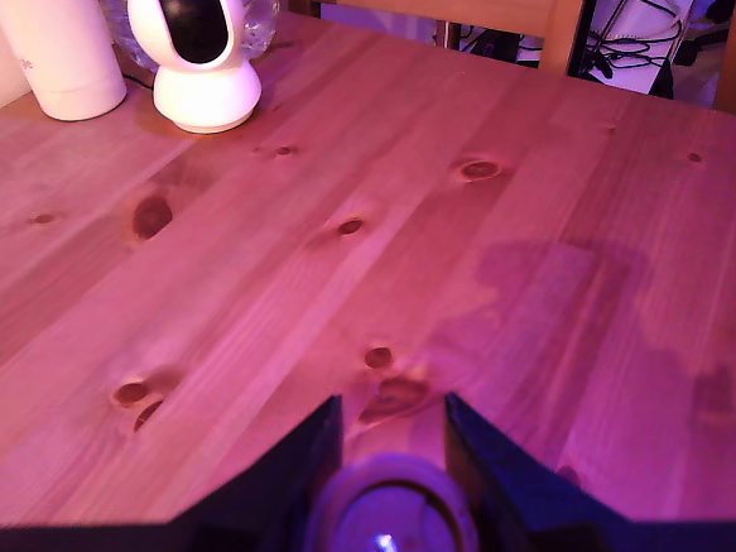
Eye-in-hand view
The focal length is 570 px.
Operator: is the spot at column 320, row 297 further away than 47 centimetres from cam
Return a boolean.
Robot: False
